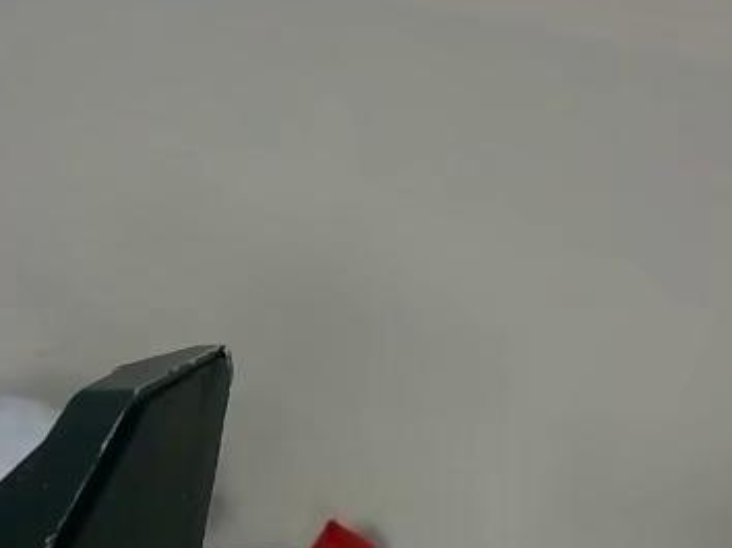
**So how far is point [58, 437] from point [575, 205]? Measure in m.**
0.359 meters.

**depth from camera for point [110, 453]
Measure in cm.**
7.1 centimeters.

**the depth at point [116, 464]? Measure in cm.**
7.0 centimeters.

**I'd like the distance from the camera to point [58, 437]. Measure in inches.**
2.9 inches.

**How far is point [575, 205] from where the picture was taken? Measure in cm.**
40.3 centimeters.

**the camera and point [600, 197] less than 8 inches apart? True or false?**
False.

